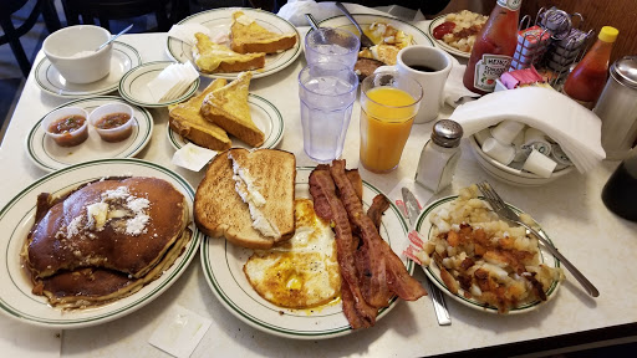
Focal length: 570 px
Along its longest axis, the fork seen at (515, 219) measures 20 cm.
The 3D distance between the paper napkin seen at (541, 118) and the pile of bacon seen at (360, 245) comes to 28 cm.
